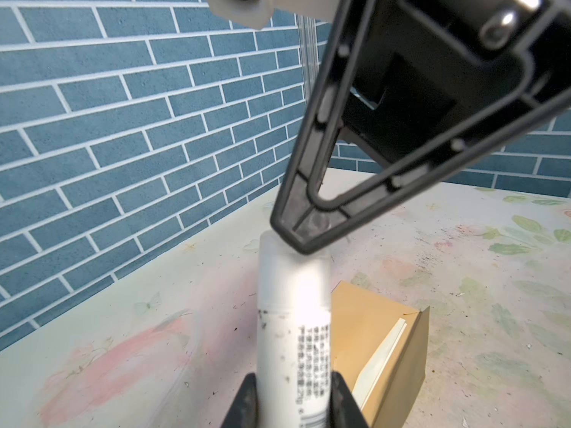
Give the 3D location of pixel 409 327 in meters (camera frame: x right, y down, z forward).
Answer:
(0.147, 0.126, 0.289)

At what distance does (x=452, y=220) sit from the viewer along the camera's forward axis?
0.46m

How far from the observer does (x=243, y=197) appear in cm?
68.6

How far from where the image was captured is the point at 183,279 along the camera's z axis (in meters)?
0.44

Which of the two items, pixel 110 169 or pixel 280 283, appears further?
pixel 110 169

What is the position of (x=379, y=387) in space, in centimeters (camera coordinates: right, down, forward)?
(9.3, 16.1, 23.8)

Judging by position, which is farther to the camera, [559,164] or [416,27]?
[559,164]

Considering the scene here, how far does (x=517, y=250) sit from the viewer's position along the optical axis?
0.37 metres

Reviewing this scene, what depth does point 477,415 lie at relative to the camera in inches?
8.15

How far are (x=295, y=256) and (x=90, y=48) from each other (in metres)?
0.51

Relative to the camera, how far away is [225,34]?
570 millimetres

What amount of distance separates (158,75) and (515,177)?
0.75m

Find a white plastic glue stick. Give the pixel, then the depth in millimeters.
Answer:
[291, 322], 74 millimeters

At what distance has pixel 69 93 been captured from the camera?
40.6 centimetres

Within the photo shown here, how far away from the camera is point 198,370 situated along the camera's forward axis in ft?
0.95

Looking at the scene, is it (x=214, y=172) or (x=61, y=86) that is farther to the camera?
(x=214, y=172)

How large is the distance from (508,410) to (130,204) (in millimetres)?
592

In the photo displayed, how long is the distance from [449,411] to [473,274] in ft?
0.63
